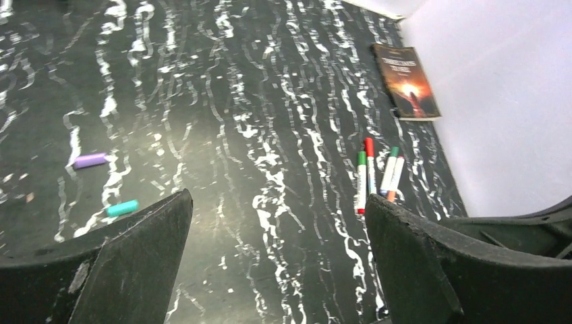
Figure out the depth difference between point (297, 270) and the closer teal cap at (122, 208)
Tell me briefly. About 3.4 inches.
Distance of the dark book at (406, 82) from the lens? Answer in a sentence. I'd estimate 28.5 inches.
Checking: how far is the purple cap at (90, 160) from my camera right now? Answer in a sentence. The purple cap at (90, 160) sits about 13.0 inches away.
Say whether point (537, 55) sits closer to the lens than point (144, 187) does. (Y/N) N
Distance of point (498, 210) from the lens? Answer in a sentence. That's 25.7 inches.
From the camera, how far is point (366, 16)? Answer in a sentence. The depth is 30.1 inches.
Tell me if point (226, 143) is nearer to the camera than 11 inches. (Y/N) N
